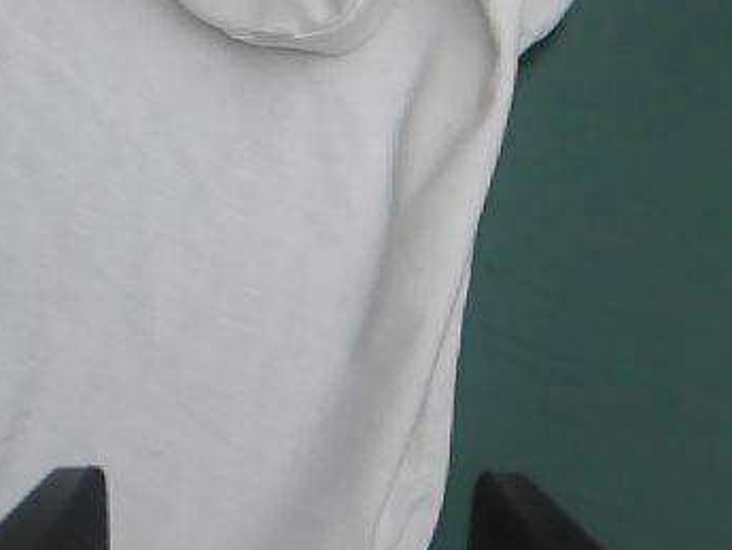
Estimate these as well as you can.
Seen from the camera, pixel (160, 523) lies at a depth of 34.5 cm.
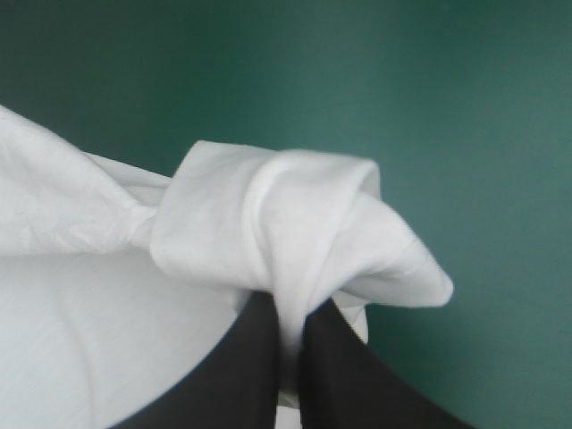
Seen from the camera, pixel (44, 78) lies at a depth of 28.3 cm.
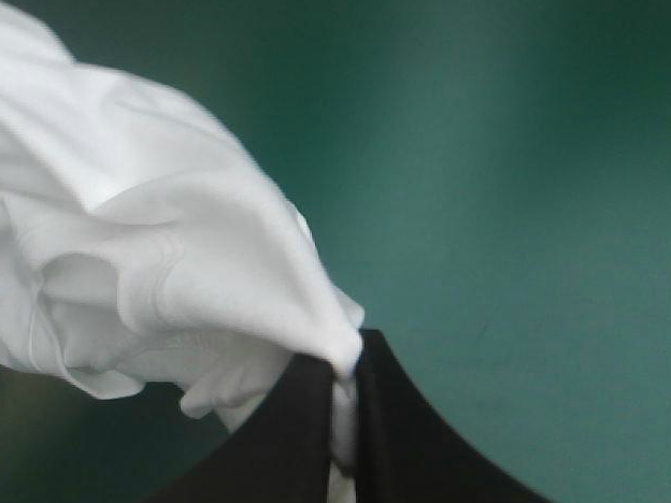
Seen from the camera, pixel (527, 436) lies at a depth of 35.8 cm.
